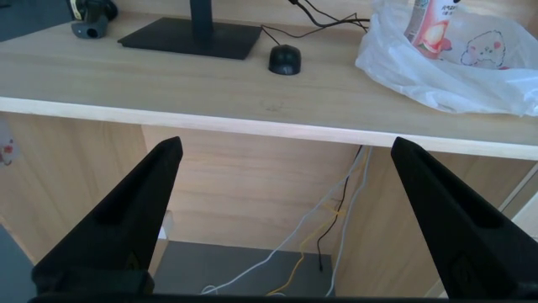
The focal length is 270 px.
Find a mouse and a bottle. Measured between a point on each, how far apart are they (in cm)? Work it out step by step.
Mouse: at (284, 58), depth ~ 40.9 cm
Bottle: at (426, 36), depth ~ 41.5 cm
Difference across the image ~ 22.2 cm
Depth difference = 41.5 - 40.9 = 0.6 cm
Total distance = sqrt(difference across the image**2 + depth difference**2) = sqrt(22.2**2 + 0.6**2) = 22.2 cm
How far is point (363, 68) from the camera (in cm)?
40.9
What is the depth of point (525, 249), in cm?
7.3
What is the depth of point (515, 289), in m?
0.065
